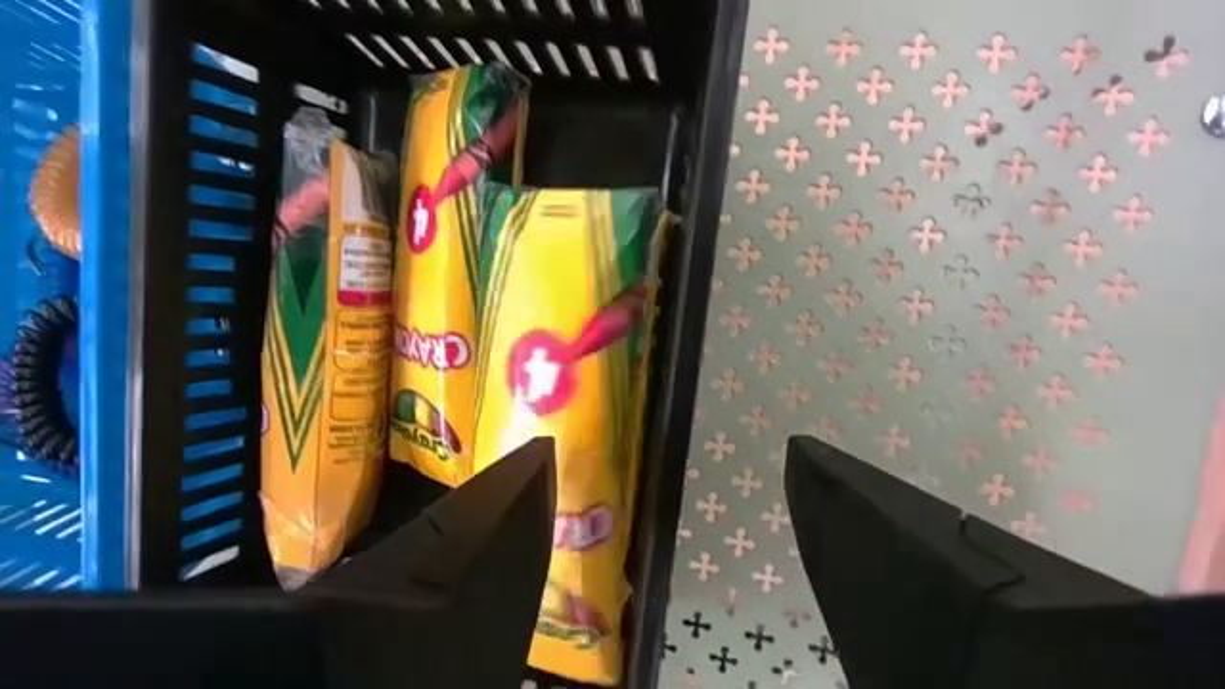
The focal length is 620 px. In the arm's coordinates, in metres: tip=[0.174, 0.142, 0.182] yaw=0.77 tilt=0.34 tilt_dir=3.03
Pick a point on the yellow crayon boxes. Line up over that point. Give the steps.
Yellow crayon boxes: pixel (546, 383)
Where the gripper would land: (675, 458)
Offset right in the image ~ -0.024 m
Offset up in the image ~ 0.012 m
Image right, in the arm's axes = (cos(yaw), sin(yaw)) = (cos(0.77), sin(0.77)) = (0.718, 0.696)
Image up, in the arm's axes = (-sin(yaw), cos(yaw)) = (-0.696, 0.718)
Move = offset right * image right + offset up * image up = -0.024 * (0.718, 0.696) + 0.012 * (-0.696, 0.718) = (-0.026, -0.008) m
New position = tip + move = (0.174, 0.142) + (-0.026, -0.008) = (0.148, 0.134) m
Distance to move = sqrt((-0.026)**2 + (-0.008)**2) = 0.027 m
Lined up already (within 0.02 m)? 0.027 >= 0.02, so no
